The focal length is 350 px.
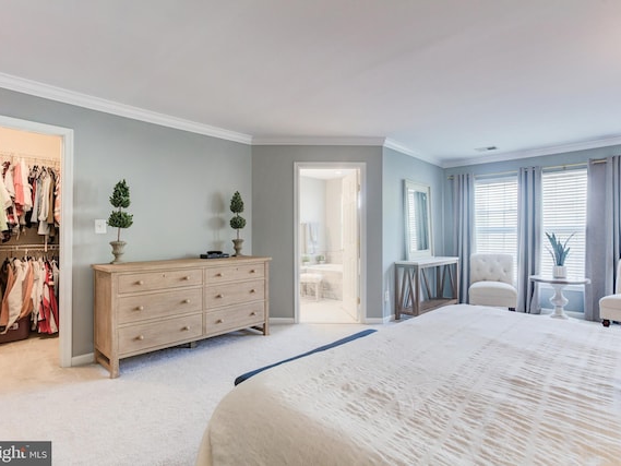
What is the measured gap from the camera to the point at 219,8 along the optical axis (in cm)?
193

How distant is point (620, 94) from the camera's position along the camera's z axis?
9.71 ft

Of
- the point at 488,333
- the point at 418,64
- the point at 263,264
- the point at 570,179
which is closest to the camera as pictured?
the point at 488,333

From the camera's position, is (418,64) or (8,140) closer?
(418,64)

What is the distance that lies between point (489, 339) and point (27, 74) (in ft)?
12.2

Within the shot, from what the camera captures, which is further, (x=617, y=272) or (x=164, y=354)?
(x=617, y=272)

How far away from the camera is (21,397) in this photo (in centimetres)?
255

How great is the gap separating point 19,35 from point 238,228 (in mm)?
2420

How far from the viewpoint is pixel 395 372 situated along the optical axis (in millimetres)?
1334

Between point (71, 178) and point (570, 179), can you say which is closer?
point (71, 178)

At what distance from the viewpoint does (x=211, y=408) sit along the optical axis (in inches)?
92.3

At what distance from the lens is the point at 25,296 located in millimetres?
3875

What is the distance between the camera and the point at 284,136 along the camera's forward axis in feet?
14.4

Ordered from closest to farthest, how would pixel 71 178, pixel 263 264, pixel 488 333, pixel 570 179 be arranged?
pixel 488 333 < pixel 71 178 < pixel 263 264 < pixel 570 179

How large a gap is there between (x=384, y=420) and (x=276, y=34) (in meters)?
2.16

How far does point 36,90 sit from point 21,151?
1.55 m

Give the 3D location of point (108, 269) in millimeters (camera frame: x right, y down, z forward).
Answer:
(-1643, 295, 2911)

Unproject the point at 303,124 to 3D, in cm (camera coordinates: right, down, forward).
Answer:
(-7, -122, 394)

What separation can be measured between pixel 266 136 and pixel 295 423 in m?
3.83

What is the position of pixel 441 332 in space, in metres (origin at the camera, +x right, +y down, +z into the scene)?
(0.71, 0.53, 1.84)

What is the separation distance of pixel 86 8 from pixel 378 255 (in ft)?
11.9

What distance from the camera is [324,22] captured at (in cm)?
202

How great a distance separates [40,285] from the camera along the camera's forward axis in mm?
3960
